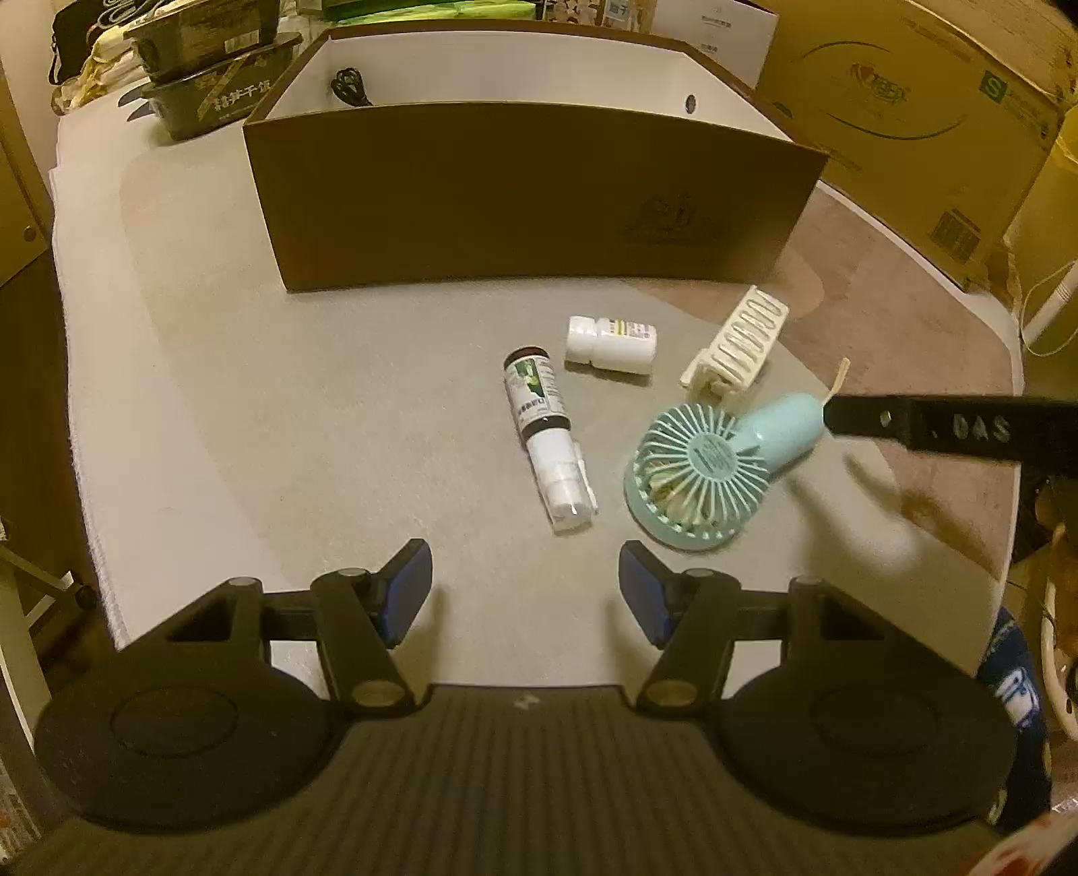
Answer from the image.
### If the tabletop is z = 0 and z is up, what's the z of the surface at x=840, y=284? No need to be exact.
It's 0 inches up.

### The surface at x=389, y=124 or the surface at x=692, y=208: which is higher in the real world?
The surface at x=389, y=124 is higher.

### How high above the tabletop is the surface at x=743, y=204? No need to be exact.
Its height is 3 inches.

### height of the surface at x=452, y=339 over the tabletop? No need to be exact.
Its height is 0 inches.

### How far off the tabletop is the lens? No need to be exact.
It's 8 inches up.

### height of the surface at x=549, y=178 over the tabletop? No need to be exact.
It's 3 inches up.

